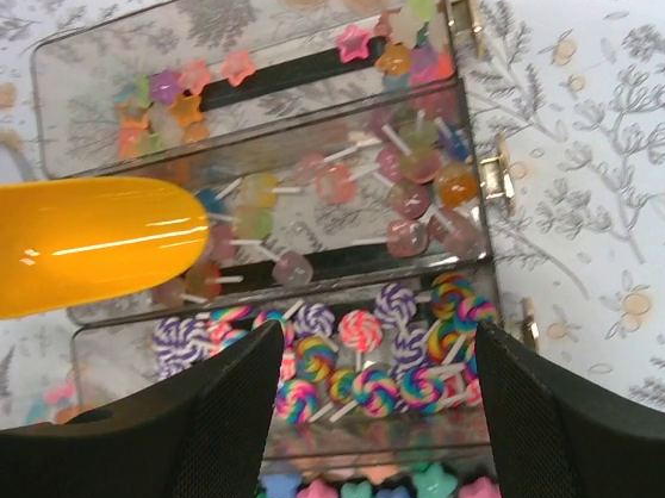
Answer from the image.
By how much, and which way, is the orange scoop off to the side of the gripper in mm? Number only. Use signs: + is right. -142
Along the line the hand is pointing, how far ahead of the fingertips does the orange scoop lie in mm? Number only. 71
